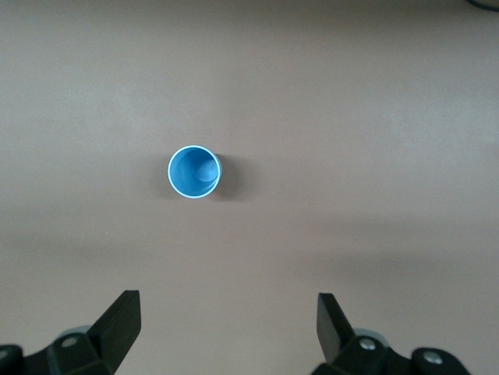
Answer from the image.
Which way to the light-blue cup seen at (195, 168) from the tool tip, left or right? left
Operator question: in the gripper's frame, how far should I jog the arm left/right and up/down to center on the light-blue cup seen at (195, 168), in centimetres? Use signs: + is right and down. [-8.8, -5.1]
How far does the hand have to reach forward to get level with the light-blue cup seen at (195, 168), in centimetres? 39.9
